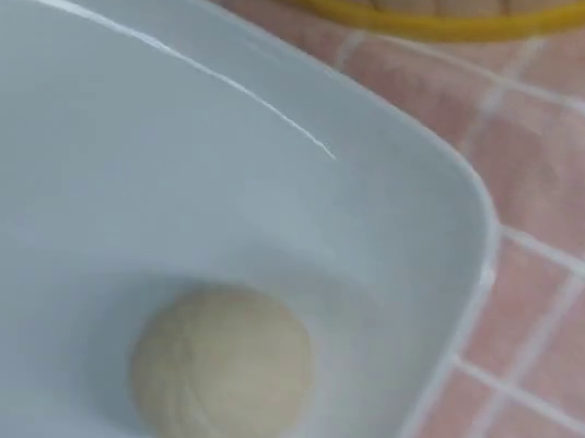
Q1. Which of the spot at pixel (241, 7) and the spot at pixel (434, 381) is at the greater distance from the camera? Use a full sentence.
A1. Of the spot at pixel (241, 7) and the spot at pixel (434, 381), the more remote from the camera is the spot at pixel (241, 7).

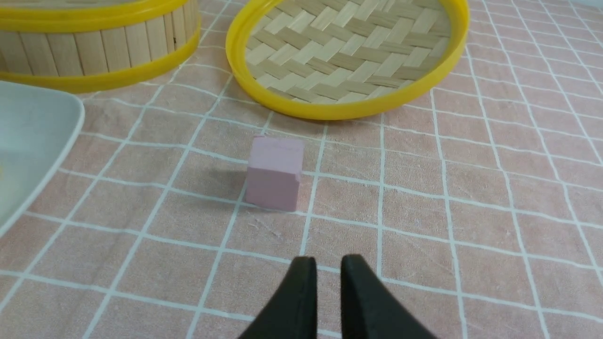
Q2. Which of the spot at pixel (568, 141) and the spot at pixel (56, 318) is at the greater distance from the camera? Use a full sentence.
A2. Of the spot at pixel (568, 141) and the spot at pixel (56, 318), the more remote from the camera is the spot at pixel (568, 141).

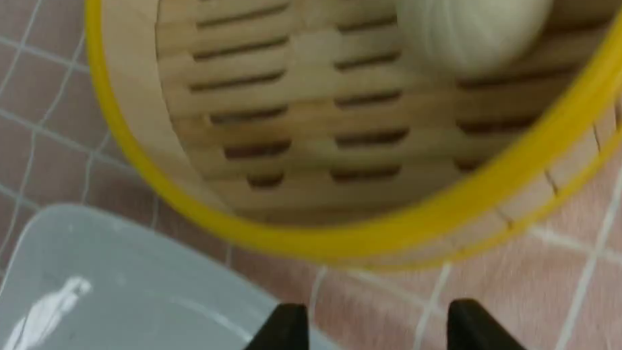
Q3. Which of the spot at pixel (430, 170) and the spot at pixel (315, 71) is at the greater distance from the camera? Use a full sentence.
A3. Of the spot at pixel (430, 170) and the spot at pixel (315, 71), the more remote from the camera is the spot at pixel (315, 71).

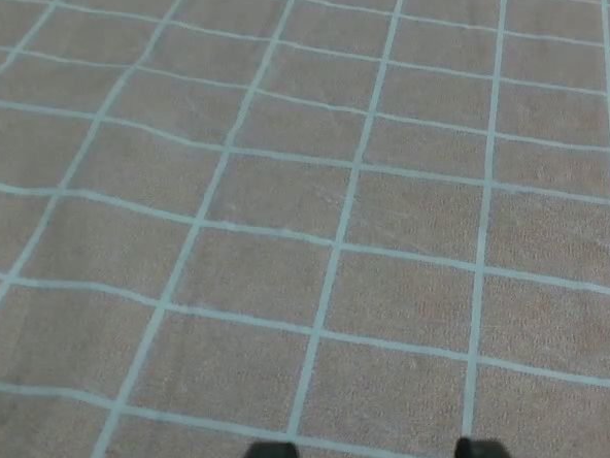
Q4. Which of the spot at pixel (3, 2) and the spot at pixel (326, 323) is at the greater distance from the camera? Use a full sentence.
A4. Of the spot at pixel (3, 2) and the spot at pixel (326, 323), the more remote from the camera is the spot at pixel (3, 2).

